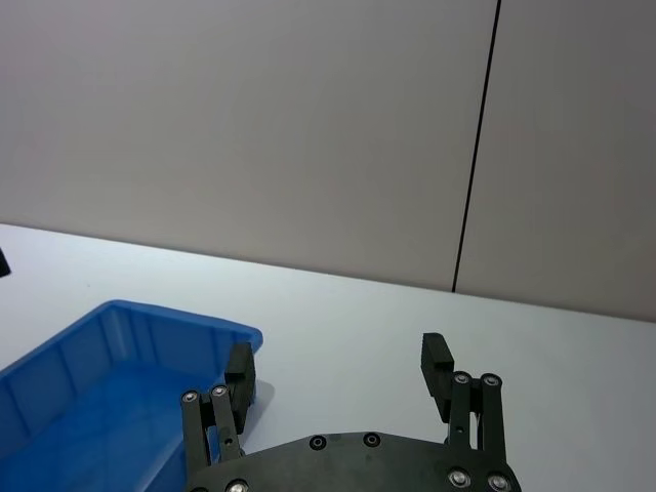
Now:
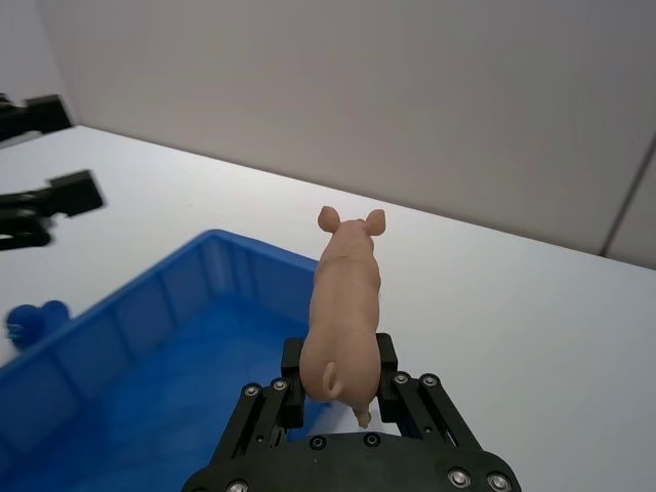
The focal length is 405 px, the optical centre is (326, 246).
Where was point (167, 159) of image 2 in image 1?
[64, 244]
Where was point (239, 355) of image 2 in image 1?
[141, 414]
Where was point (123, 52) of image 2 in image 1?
[16, 147]
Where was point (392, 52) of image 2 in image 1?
[268, 143]
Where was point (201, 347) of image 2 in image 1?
[102, 413]
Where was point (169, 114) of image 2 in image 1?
[66, 202]
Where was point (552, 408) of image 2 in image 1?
[415, 414]
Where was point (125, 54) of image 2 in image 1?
[19, 149]
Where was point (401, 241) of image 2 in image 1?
[291, 298]
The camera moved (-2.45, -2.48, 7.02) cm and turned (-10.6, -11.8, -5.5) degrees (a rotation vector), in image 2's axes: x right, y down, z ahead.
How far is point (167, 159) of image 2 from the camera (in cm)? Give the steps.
In image 1: (64, 244)
Lens distortion: small
Corrected for the turn = (64, 244) rotated by (10.6, 11.8, 5.5) degrees = (170, 153)
Shift in y = 153 - 159 = -6 px, too small to triangulate
Depth ~ 67.5 cm
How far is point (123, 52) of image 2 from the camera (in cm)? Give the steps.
In image 1: (16, 147)
Lens distortion: small
Corrected for the turn = (16, 147) rotated by (10.6, 11.8, 5.5) degrees = (130, 56)
Shift in x = 130 - 123 = 7 px, too small to triangulate
Depth ~ 66.1 cm
